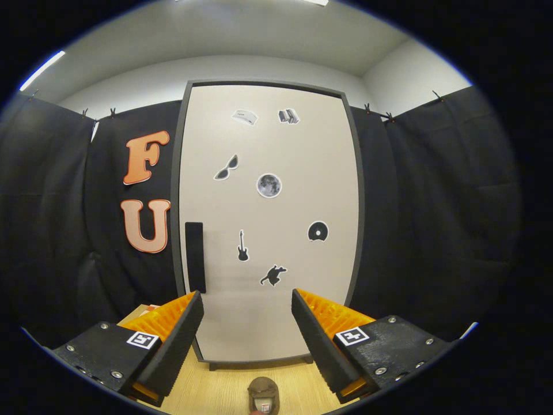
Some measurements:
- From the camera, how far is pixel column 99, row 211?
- ~679 mm
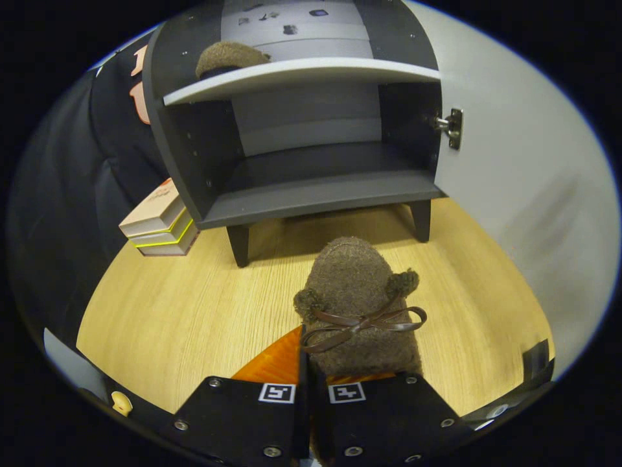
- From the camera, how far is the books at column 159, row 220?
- ~167 mm
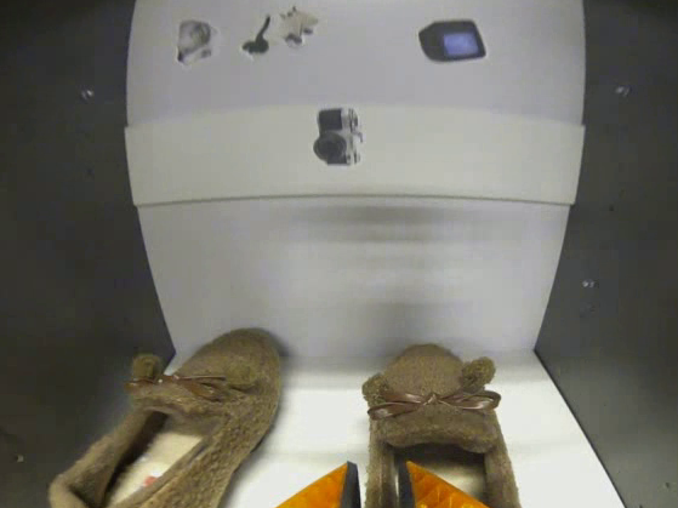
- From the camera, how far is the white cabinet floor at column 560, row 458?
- ~219 mm
